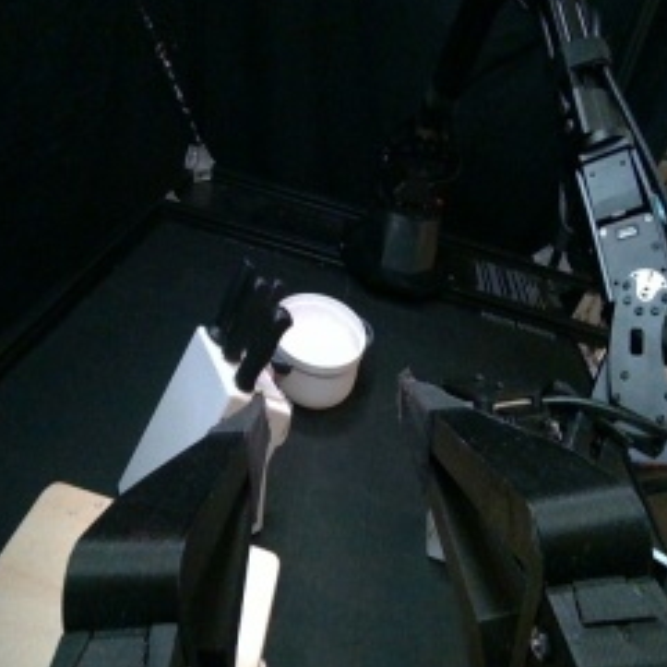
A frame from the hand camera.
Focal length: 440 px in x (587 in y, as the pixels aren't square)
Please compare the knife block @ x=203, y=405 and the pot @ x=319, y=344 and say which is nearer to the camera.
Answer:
knife block
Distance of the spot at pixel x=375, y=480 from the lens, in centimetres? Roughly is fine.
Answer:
47
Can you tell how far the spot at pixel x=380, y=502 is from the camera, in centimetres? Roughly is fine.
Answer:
45
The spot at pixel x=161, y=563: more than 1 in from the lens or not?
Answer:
yep
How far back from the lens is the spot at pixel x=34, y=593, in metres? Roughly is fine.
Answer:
0.22
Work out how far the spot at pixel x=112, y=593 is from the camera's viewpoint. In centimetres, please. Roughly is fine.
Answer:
7
